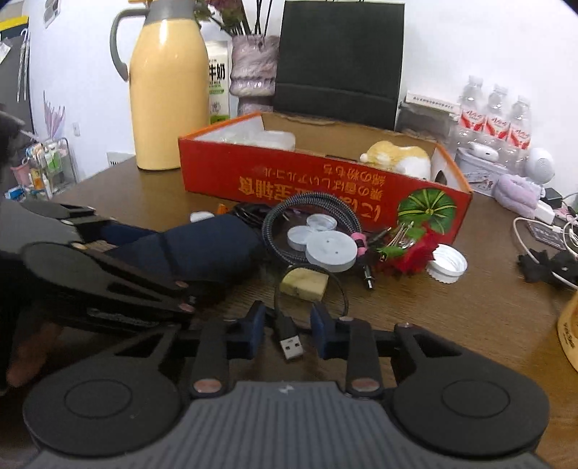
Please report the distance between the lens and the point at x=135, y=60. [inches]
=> Approx. 11.3 in.
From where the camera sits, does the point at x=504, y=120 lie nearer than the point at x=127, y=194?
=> No.
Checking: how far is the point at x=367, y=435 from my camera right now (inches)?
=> Approx. 1.6 in.
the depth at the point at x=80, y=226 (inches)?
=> Approx. 5.7 in.
